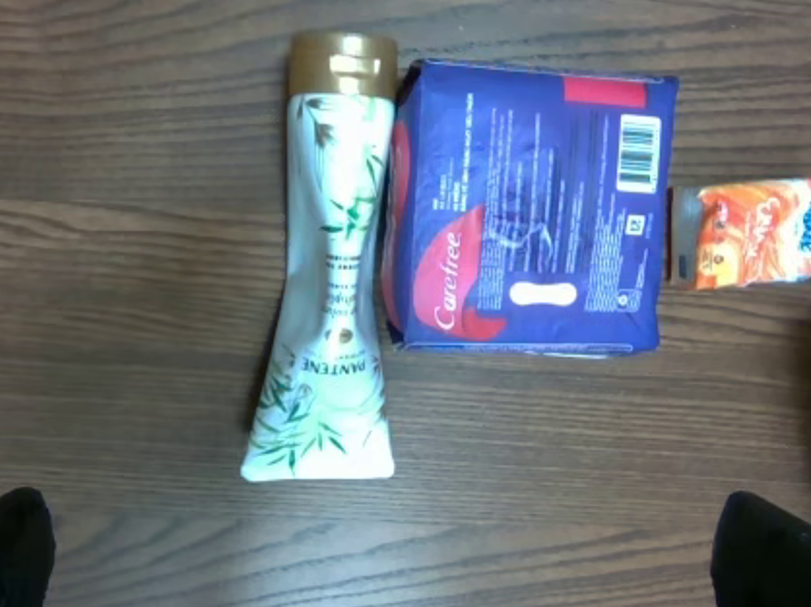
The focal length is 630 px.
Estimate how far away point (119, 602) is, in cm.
33.7
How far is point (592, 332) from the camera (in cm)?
28.1
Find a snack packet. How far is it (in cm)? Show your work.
Location: (749, 233)
Edges: (750, 183), (757, 282)
Apparent size = sqrt((757 - 750)^2 + (282 - 183)^2) = 99 px
Physical size ≈ 4.9 cm
Depth = focal length * physical size / apparent size = 630 * 4.9 / 99 = 31.2 cm
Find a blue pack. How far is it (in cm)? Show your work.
Location: (524, 222)
Edges: (517, 350), (537, 71)
Apparent size = sqrt((537 - 517)^2 + (350 - 71)^2) = 280 px
Physical size ≈ 11.9 cm
Depth = focal length * physical size / apparent size = 630 * 11.9 / 280 = 26.8 cm
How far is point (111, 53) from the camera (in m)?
0.296
